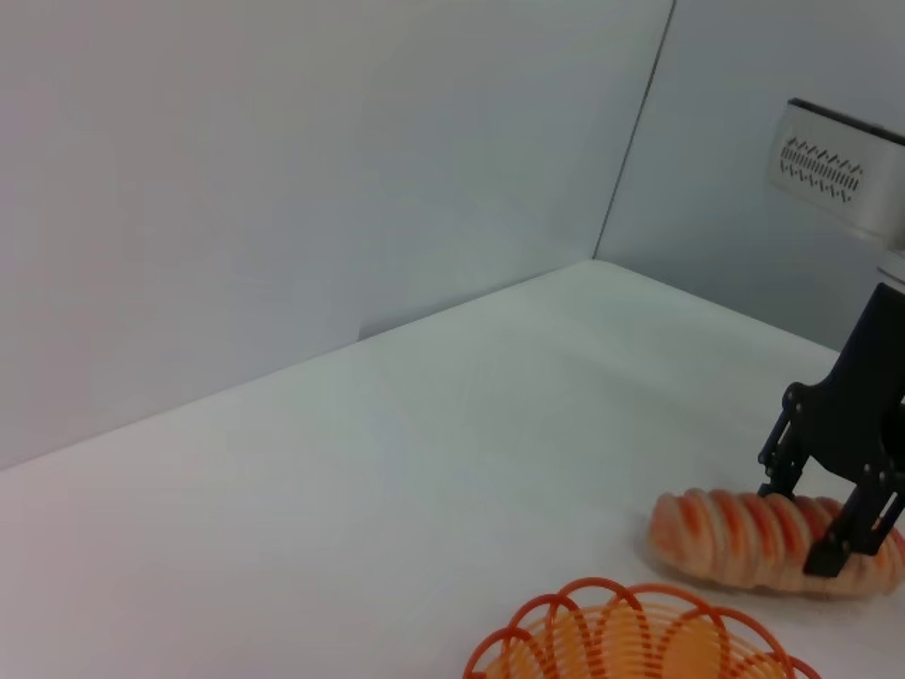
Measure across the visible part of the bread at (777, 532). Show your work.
True span ≈ 4.8 cm
Endpoints: (773, 592), (780, 496)
Span in the image = √((780 − 773)² + (592 − 496)²) = 96 px
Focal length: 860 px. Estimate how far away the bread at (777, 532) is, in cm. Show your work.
Depth = focal length × true span ÷ span in the image = 860 × 4.8 ÷ 96 = 43.0 cm
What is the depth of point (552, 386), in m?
0.624
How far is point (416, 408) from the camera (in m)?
0.558
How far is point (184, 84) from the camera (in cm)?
40.6
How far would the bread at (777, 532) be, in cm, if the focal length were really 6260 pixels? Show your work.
Depth = focal length × true span ÷ span in the image = 6260 × 4.8 ÷ 96 = 313.0 cm
